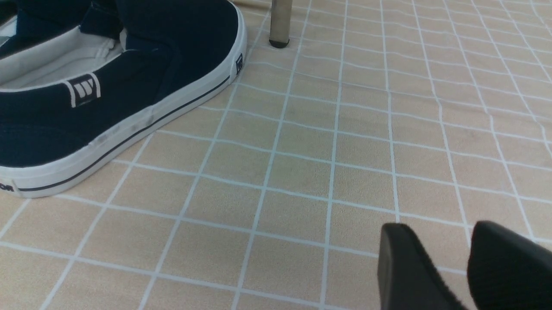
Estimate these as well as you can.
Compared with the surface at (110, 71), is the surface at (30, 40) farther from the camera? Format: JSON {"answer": true}
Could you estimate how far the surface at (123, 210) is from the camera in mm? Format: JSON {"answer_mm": 277}
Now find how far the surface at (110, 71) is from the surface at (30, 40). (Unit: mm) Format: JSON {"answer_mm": 122}
